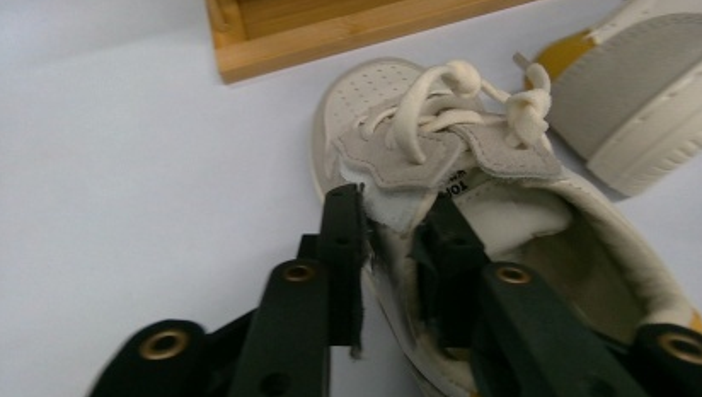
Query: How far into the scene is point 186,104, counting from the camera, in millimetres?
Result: 208mm.
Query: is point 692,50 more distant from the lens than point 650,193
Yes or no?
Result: No.
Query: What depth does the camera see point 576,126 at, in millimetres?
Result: 155mm.
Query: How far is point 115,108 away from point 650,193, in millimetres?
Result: 276mm.
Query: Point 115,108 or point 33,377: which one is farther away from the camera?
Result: Point 115,108.
